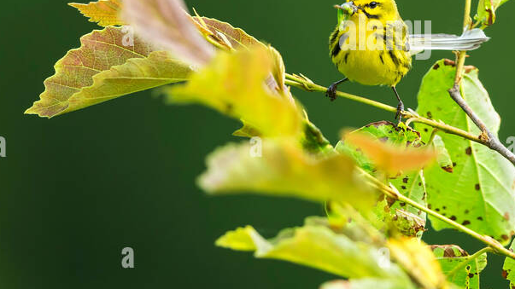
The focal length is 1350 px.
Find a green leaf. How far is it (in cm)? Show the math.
Location: (470, 162)
Edges: (439, 62), (500, 241)
Apparent size = sqrt((500 - 439)**2 + (241 - 62)**2) = 189 px
Physical size ~ 9.1 cm
Depth = focal length * physical size / apparent size = 1350 * 9.1 / 189 = 65.0 cm
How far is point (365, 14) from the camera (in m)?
0.84
